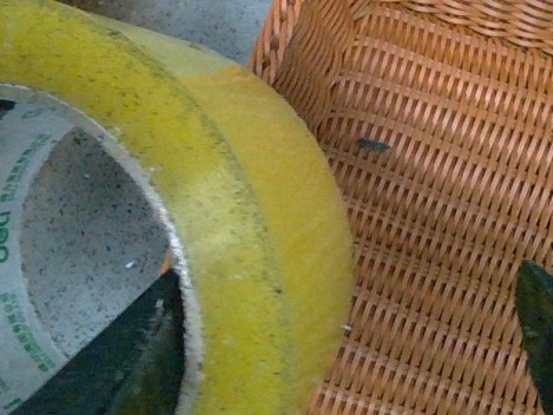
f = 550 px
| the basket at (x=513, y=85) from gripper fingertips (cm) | 22.8 |
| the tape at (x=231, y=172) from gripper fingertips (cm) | 3.1 |
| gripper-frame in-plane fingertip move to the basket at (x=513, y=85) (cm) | right by 10.6, down by 4.7 |
